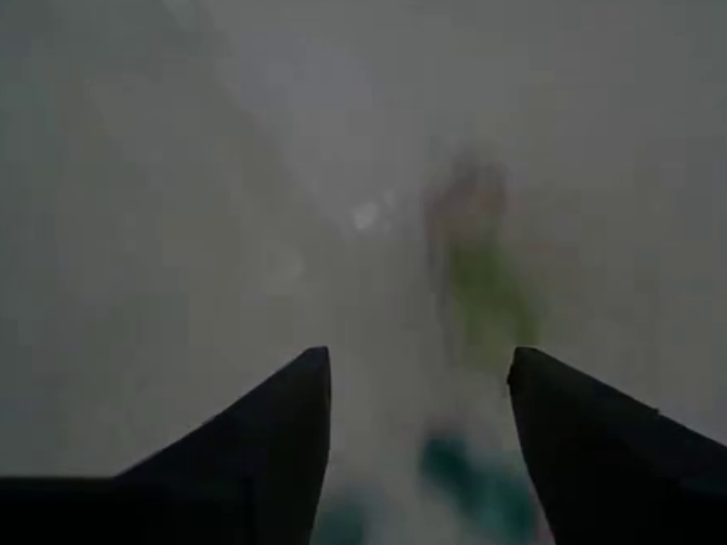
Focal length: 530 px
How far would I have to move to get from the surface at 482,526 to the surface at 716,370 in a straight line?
89 mm

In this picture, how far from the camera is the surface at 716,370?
155 mm

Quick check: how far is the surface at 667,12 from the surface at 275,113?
122 mm

